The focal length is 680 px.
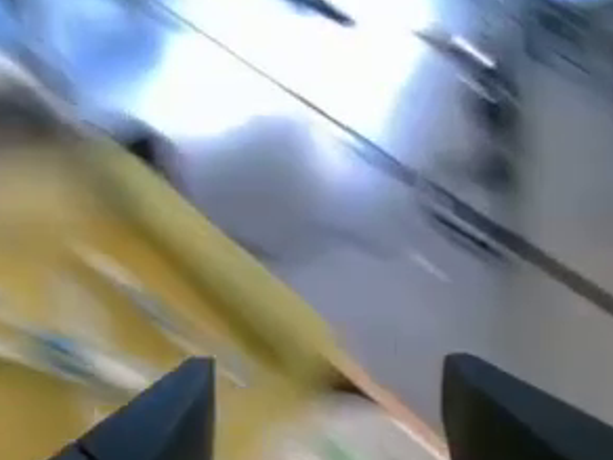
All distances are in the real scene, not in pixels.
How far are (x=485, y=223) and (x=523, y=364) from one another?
1.771 ft

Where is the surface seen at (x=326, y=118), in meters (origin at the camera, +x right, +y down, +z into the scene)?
(0.068, -0.397, 2.472)

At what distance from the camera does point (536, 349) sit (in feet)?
5.358

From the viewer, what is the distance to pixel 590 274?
1.883 metres

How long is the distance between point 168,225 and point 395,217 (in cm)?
158.4

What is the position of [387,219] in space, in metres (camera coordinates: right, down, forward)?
(0.232, -0.029, 2.004)

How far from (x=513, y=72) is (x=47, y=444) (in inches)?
68.91

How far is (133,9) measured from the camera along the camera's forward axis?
10.247ft

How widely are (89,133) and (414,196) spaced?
1679mm

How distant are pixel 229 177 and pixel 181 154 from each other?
0.666 ft

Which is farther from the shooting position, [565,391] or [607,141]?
[607,141]

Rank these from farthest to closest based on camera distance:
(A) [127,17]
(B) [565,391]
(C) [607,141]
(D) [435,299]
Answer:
1. (A) [127,17]
2. (C) [607,141]
3. (D) [435,299]
4. (B) [565,391]

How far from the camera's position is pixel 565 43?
3.151 m

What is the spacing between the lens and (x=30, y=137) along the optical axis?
60.6cm

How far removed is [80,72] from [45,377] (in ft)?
7.944

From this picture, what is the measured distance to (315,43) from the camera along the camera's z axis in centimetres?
297.7

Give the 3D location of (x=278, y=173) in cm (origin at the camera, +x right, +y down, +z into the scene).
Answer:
(-9.2, -17.6, 215.3)

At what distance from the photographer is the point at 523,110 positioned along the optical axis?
8.572 feet

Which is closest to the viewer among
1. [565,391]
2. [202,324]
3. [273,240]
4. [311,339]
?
[311,339]

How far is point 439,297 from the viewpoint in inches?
69.02

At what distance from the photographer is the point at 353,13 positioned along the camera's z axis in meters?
3.223

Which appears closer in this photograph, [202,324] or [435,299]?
[202,324]

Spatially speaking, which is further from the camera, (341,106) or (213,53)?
(213,53)
